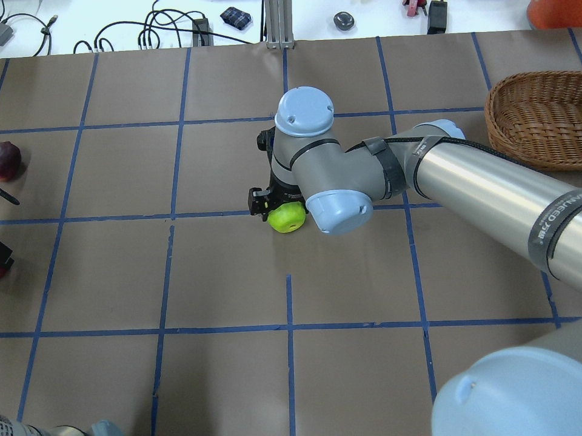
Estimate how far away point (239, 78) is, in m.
1.04
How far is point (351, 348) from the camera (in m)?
0.77
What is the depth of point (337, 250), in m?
0.84
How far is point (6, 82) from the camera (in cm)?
108.9
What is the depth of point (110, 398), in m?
0.75
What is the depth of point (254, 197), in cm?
74.3
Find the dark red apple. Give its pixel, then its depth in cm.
(1, 161), 90.2 cm
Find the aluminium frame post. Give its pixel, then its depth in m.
(278, 14), 0.973 m
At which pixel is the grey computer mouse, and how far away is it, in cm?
(344, 20), 119.5 cm
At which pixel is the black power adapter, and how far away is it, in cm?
(438, 10), 117.9 cm
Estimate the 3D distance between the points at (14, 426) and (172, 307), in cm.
39.4
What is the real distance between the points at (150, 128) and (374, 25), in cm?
69.1
